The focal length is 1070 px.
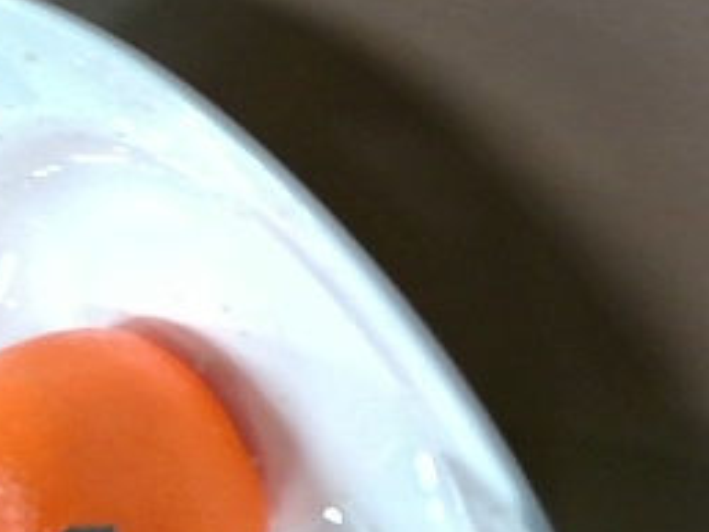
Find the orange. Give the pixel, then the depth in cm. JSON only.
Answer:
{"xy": [78, 486], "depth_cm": 20.9}

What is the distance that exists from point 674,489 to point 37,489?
11.5 centimetres

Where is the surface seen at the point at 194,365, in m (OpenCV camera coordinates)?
(-0.032, 0.020, 0.230)

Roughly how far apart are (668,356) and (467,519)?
0.05 meters

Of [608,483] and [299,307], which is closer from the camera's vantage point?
[608,483]

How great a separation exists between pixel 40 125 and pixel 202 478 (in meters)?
0.08

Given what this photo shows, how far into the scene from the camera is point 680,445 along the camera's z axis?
16.5 centimetres

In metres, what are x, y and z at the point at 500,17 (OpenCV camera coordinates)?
(0.021, -0.036, 0.149)

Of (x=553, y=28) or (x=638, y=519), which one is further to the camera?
(x=638, y=519)

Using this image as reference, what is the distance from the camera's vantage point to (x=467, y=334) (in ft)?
0.60

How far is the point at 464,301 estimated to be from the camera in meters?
0.18

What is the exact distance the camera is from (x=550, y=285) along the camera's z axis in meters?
0.17

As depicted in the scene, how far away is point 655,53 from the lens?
0.446 feet

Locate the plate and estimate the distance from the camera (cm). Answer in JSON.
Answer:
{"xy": [23, 175], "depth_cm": 23.4}

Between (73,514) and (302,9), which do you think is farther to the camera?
(73,514)

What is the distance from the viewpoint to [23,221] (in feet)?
0.81

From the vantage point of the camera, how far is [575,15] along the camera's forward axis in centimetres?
14.1

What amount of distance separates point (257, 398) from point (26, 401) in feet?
0.14

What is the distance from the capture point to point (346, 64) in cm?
17.4
